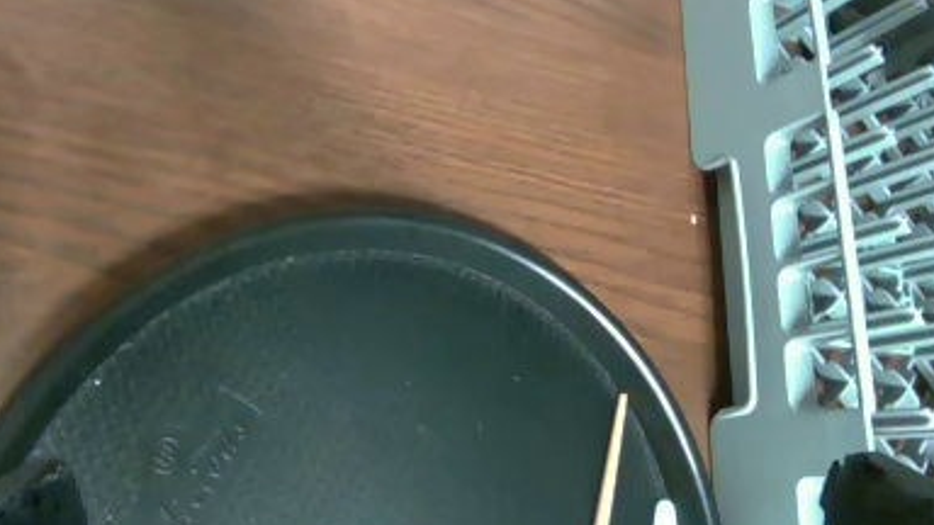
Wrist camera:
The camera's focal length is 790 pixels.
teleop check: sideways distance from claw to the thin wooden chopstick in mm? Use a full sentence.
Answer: To be in line with the thin wooden chopstick, the fingertips should slide 84 mm to the right.
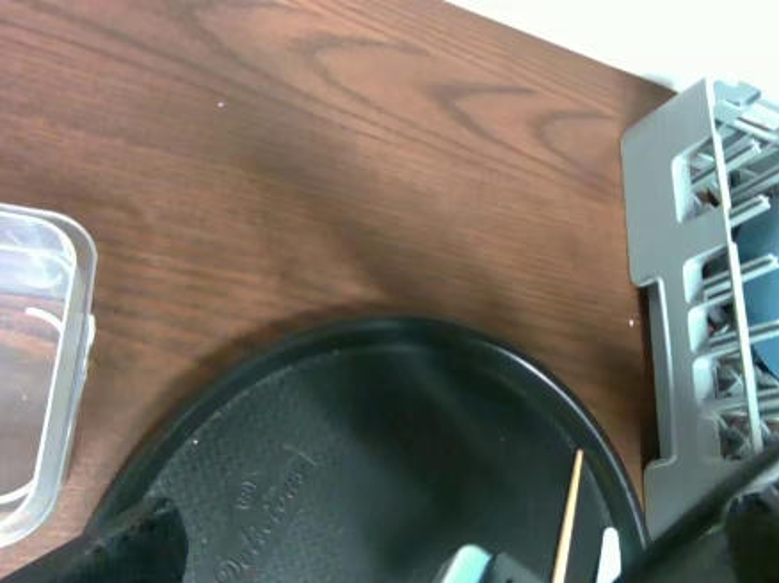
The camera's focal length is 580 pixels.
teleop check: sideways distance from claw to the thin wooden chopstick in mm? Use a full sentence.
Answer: To be in line with the thin wooden chopstick, the fingertips should slide 85 mm to the right.
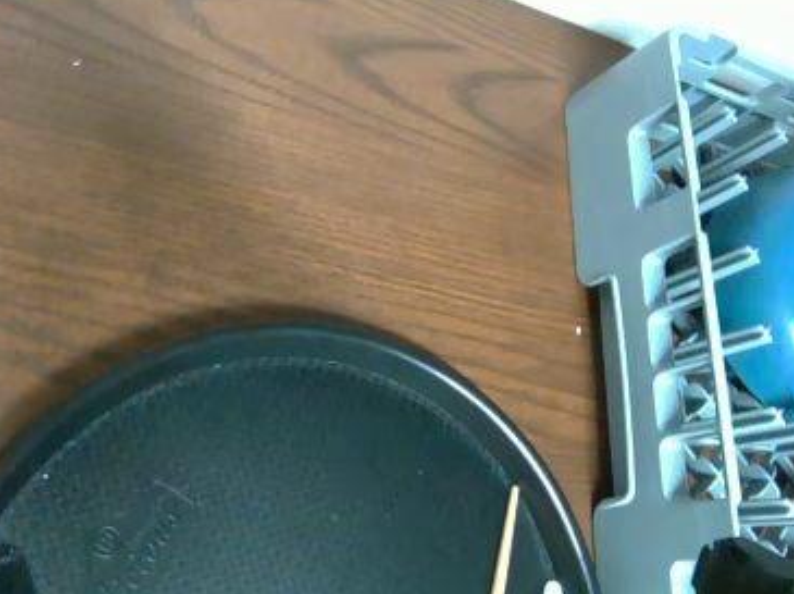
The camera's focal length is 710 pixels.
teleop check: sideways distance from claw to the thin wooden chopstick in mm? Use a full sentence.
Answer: To be in line with the thin wooden chopstick, the fingertips should slide 85 mm to the right.
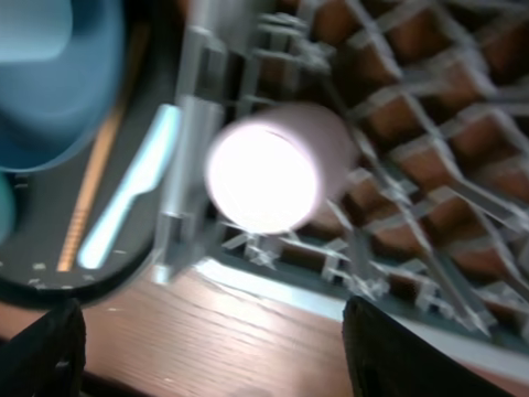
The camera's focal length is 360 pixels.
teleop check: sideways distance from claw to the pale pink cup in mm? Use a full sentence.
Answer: To be in line with the pale pink cup, the fingertips should slide 29 mm to the right.
